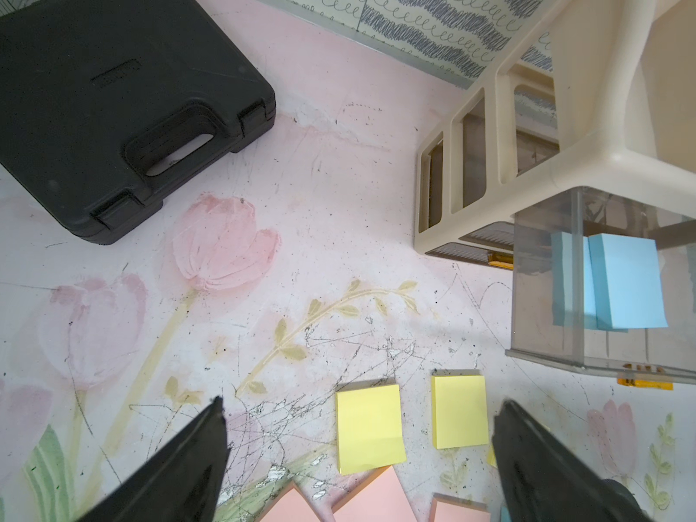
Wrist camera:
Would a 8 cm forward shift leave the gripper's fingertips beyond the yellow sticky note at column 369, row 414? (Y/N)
N

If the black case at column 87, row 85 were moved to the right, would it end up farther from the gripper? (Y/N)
N

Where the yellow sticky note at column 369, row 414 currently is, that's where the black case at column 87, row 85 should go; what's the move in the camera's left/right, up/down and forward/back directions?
right 25.6 cm; down 31.4 cm; forward 7.1 cm

